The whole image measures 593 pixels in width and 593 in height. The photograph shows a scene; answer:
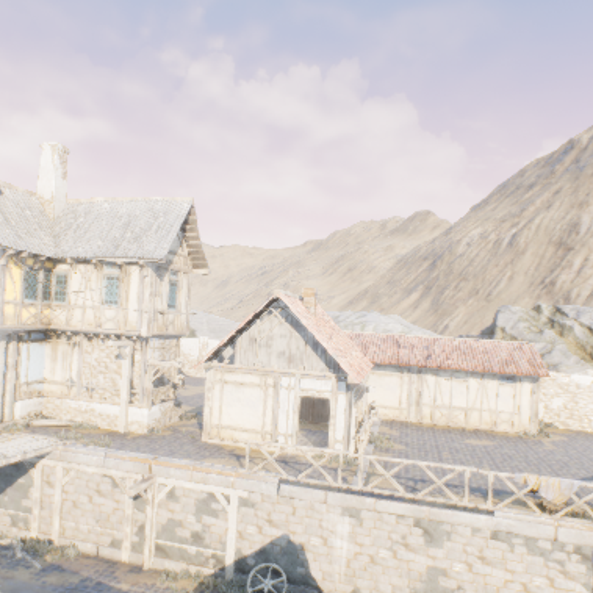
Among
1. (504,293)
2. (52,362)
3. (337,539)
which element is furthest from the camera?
(504,293)

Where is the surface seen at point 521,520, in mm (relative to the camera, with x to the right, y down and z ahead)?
(5979, 6025, 13621)

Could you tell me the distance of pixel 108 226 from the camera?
21.3 metres

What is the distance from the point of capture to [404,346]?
28.2 metres

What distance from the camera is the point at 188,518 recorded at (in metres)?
15.6

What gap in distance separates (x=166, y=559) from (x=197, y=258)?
13103 millimetres

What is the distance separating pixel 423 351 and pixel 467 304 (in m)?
40.3

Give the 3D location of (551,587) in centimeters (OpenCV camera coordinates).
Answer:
(666, 770, 1338)

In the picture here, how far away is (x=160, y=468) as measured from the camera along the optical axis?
51.6ft

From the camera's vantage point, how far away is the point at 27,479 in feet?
55.4

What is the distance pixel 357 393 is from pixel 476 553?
6.11m

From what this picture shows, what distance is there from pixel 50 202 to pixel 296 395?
555 inches

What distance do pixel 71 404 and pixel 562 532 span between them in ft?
59.5

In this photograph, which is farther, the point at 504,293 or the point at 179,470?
the point at 504,293

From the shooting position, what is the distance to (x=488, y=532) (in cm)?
1378

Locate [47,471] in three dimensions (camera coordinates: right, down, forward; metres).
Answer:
(-8.73, 6.15, 16.73)

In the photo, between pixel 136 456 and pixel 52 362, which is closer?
pixel 136 456

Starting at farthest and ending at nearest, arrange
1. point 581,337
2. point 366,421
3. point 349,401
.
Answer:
point 581,337
point 366,421
point 349,401

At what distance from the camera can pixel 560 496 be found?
1362 cm

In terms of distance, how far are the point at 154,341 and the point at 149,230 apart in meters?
4.66

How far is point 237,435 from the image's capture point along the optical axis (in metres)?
19.1

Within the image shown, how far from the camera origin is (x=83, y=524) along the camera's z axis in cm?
1631

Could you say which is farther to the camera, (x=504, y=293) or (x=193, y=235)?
(x=504, y=293)
